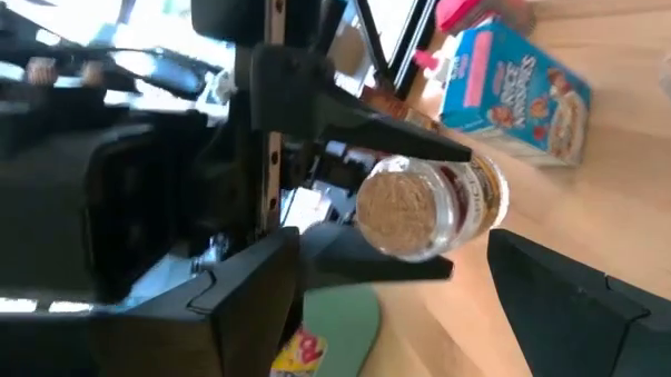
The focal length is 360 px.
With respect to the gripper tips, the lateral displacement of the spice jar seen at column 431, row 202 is 14 millimetres to the right.
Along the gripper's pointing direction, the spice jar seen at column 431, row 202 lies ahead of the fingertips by 14 millimetres.
